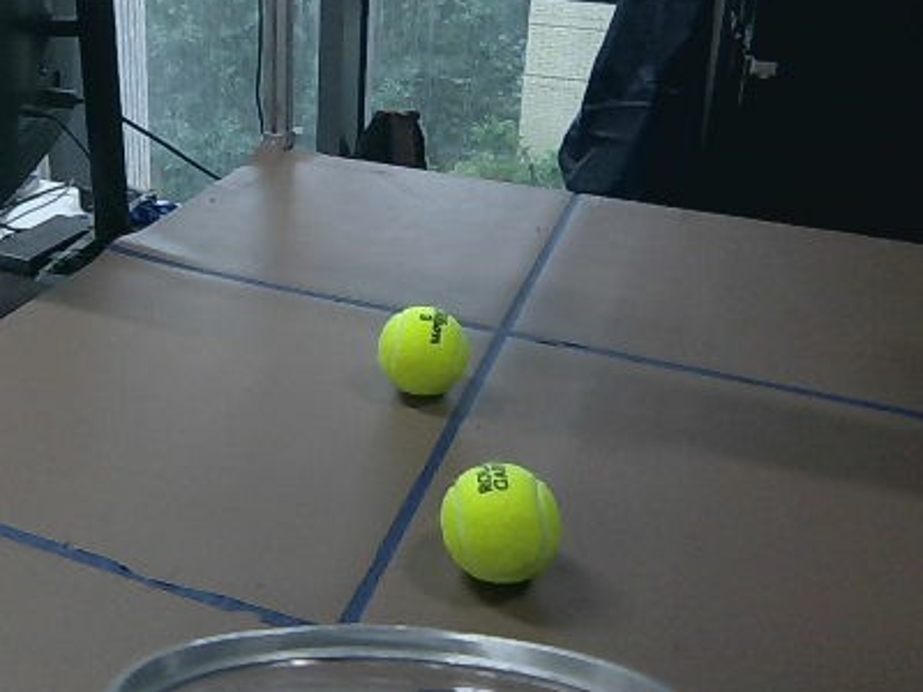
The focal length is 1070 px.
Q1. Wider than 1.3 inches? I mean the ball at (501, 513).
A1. Yes

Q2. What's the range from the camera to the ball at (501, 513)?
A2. 23.5 inches

